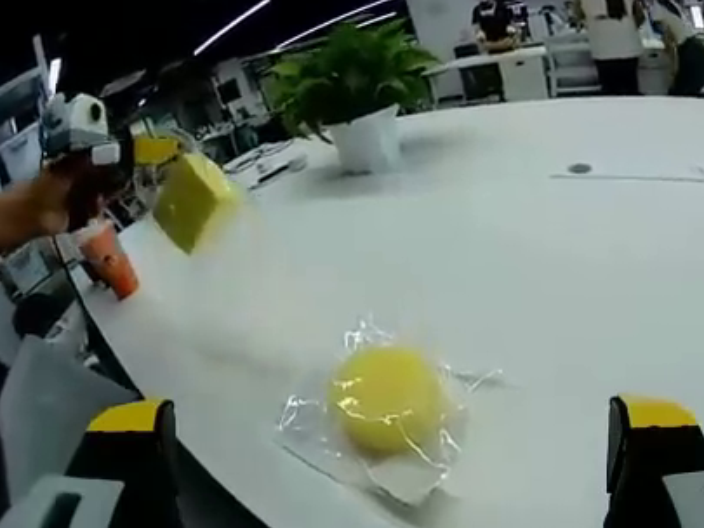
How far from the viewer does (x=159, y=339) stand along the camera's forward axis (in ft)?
1.62

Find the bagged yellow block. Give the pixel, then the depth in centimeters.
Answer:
(388, 398), 23.4 centimeters

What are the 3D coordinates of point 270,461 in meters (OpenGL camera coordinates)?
(-0.070, -0.161, -0.263)

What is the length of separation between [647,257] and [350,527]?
1.196 ft

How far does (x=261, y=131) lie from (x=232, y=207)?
5338 millimetres

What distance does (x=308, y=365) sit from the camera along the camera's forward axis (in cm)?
34.8

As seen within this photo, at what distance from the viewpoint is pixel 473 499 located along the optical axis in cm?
18.5

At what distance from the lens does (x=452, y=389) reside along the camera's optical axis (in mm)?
267

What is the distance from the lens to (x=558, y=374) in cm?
23.6

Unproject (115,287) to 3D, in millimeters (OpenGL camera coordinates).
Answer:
(-519, -58, -680)

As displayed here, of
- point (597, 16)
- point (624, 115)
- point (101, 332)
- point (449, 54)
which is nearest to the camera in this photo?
point (101, 332)

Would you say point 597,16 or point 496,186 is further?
point 597,16

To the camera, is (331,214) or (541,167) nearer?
(541,167)

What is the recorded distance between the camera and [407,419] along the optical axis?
220 mm

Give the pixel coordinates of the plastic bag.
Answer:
(405,469)

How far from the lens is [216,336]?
45.0 cm

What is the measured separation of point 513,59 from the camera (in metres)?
2.51

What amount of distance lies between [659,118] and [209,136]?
576.1 centimetres

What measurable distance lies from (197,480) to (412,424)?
0.20 meters
